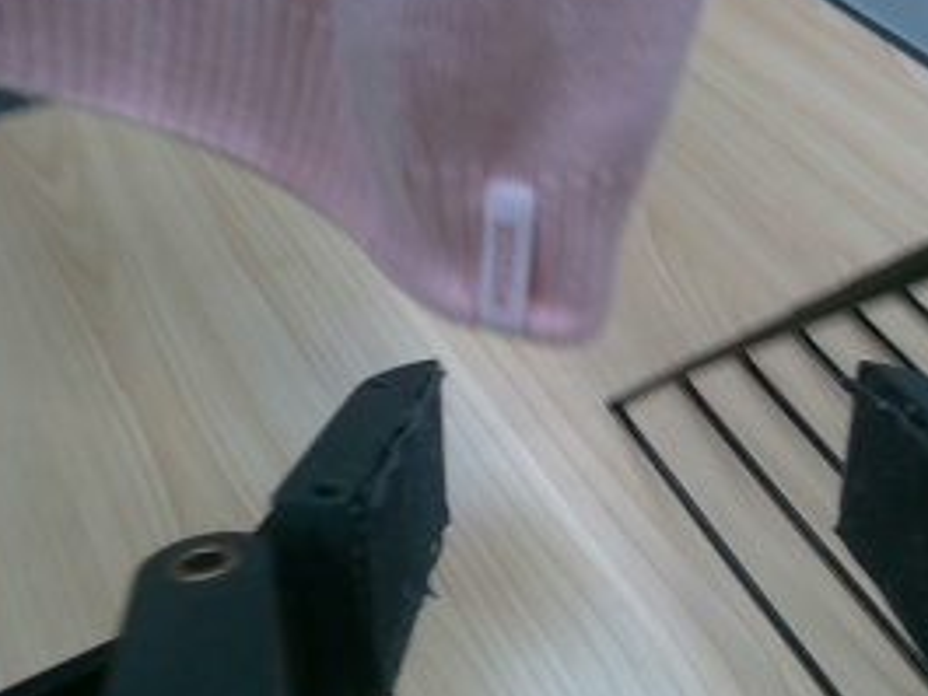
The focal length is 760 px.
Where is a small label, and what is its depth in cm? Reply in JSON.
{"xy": [506, 197], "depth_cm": 14.3}
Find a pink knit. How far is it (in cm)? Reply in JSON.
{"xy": [418, 78], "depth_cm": 13.3}
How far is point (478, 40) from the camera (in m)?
0.130
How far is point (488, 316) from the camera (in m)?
0.155
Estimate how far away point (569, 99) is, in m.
0.136
